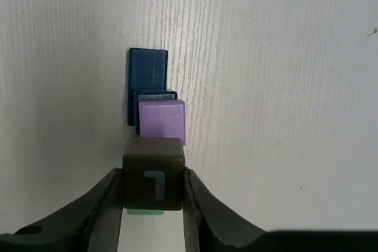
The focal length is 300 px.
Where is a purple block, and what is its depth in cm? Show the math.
Pixel: (162, 121)
Edges: (139, 123), (185, 122)
Apparent span = √((185 - 139)² + (123 - 122)²) = 46 px
Physical span ≈ 3.0 cm
Depth = focal length × physical span / apparent span = 300 × 3.0 / 46 = 19.6 cm
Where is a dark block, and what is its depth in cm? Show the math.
Pixel: (153, 182)
Edges: (152, 209), (154, 137)
Apparent span = √((154 - 152)² + (209 - 137)²) = 72 px
Physical span ≈ 3.7 cm
Depth = focal length × physical span / apparent span = 300 × 3.7 / 72 = 15.4 cm
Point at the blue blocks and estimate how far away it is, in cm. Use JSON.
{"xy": [148, 77], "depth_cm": 23.1}
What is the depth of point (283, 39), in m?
0.250
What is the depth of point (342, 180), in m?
0.289
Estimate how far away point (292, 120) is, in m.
0.268
